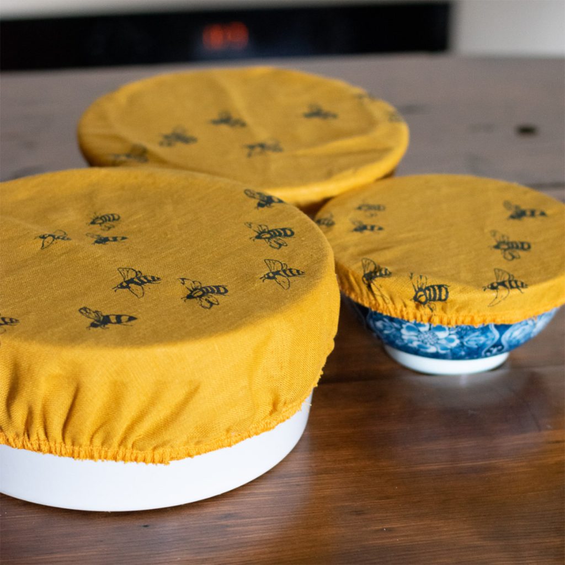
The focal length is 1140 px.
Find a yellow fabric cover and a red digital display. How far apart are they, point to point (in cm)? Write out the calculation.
Yellow fabric cover: pixel (250, 131), depth ~ 80.0 cm
Red digital display: pixel (225, 36), depth ~ 150.3 cm
Difference across the image ~ 22.3 cm
Depth difference = 150.3 - 80.0 = 70.3 cm
Straight-line distance = sqrt(difference across the image**2 + depth difference**2) = sqrt(22.3**2 + 70.3**2) = 73.8 cm
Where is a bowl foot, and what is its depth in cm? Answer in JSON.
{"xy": [444, 363], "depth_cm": 69.5}
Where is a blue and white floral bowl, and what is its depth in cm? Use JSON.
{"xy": [451, 342], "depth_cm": 66.5}
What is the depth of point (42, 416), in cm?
55.0
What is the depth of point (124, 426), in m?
0.550
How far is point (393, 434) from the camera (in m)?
0.662
